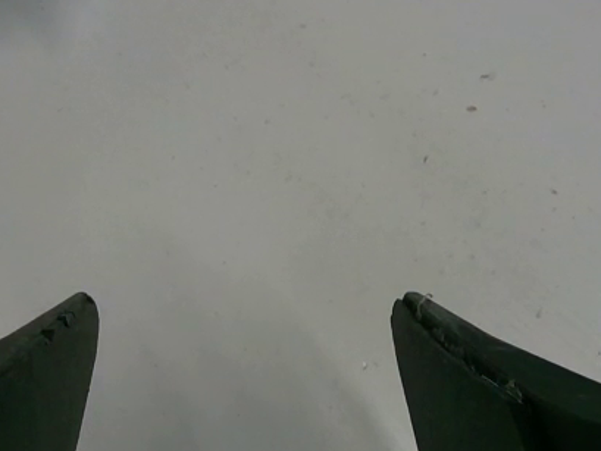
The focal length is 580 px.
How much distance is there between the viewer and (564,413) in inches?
2.93

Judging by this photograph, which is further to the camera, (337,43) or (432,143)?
(337,43)

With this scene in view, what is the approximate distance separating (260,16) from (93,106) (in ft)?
0.437

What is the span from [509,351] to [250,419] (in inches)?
8.24

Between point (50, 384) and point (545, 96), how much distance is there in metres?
0.339

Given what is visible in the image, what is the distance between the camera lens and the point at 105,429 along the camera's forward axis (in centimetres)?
29.0

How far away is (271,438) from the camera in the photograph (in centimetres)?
28.5

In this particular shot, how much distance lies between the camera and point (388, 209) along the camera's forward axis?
13.21 inches

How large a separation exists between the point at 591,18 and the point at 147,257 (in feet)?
1.055

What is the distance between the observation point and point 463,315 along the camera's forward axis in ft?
1.007

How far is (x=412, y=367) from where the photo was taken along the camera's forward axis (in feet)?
0.446

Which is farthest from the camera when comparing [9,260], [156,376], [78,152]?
[78,152]

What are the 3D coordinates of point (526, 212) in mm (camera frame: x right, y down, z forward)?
(125, -7, 330)

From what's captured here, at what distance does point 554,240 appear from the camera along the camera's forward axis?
1.056 feet

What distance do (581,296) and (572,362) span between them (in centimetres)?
3.5

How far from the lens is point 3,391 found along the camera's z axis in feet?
0.288

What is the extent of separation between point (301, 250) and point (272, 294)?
3.0 cm

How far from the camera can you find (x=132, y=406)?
29.5cm

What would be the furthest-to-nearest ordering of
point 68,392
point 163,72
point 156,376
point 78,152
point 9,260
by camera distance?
point 163,72
point 78,152
point 9,260
point 156,376
point 68,392

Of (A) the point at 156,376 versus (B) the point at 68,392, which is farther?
(A) the point at 156,376

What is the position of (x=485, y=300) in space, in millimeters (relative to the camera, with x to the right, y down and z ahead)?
(96, 39, 310)

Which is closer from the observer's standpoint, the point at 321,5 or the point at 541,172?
the point at 541,172

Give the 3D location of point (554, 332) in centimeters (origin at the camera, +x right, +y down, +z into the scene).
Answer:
(12.7, 5.4, 30.1)
